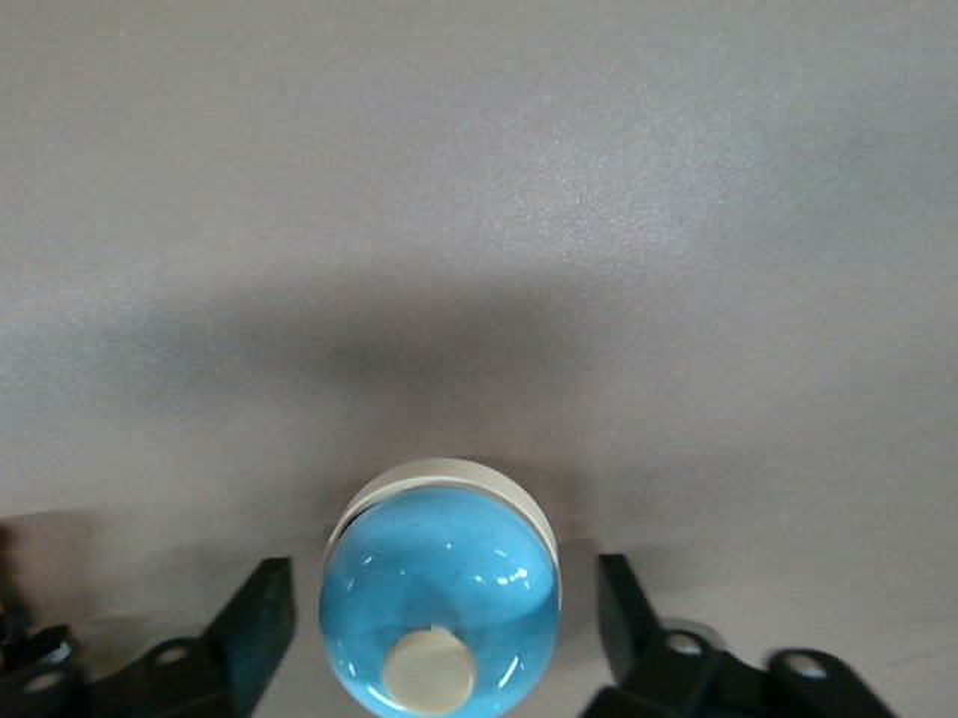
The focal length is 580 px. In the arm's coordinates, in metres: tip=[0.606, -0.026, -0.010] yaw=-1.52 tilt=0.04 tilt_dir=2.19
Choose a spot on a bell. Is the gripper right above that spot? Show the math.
Bell: pixel (442, 588)
Going straight down, the gripper lands at: (444, 572)
Gap right in the image ≈ 0.004 m
Gap up in the image ≈ 0.017 m (as if seen from straight overhead; perspective puts the point's pixel below the landing spot)
Image right, in the arm's axes = (cos(yaw), sin(yaw)) = (cos(-1.52), sin(-1.52)) = (0.051, -0.999)
Image up, in the arm's axes = (-sin(yaw), cos(yaw)) = (0.999, 0.051)
Move = gap right × image right + gap up × image up = 0.004 × (0.051, -0.999) + 0.017 × (0.999, 0.051) = (0.017, -0.003) m
Goal = tip + move = (0.606, -0.026) + (0.017, -0.003) = (0.623, -0.029) m
Distance to move = √(0.017² + (-0.003)²) = 0.017 m
Lined up (within 0.02 m)? 0.017 < 0.02, so yes
